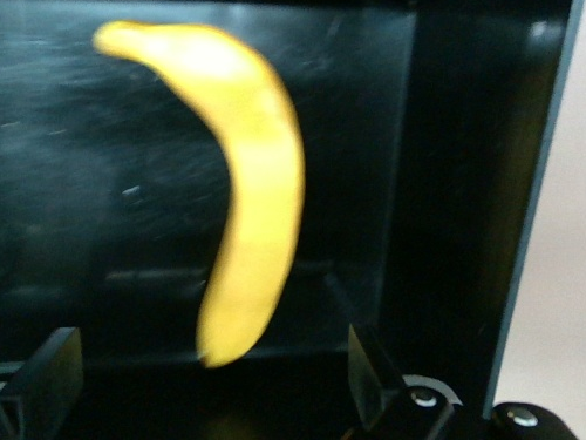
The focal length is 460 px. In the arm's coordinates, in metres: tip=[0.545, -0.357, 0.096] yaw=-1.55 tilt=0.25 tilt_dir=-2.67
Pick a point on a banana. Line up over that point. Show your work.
Banana: at (212, 70)
Going straight down, the gripper lands at: (208, 221)
Error right in the image: about 0.005 m
Error up in the image: about 0.087 m
Image right, in the arm's axes = (cos(yaw), sin(yaw)) = (cos(-1.55), sin(-1.55)) = (0.021, -1.000)
Image up, in the arm's axes = (-sin(yaw), cos(yaw)) = (1.000, 0.021)
Move = error right * image right + error up * image up = 0.005 * (0.021, -1.000) + 0.087 * (1.000, 0.021) = (0.087, -0.003) m
Target = tip + move = (0.545, -0.357) + (0.087, -0.003) = (0.632, -0.360) m
Distance to move = sqrt(0.087^2 + (-0.003)^2) = 0.087 m
Lined up already (within 0.02 m)? 0.087 >= 0.02, so no
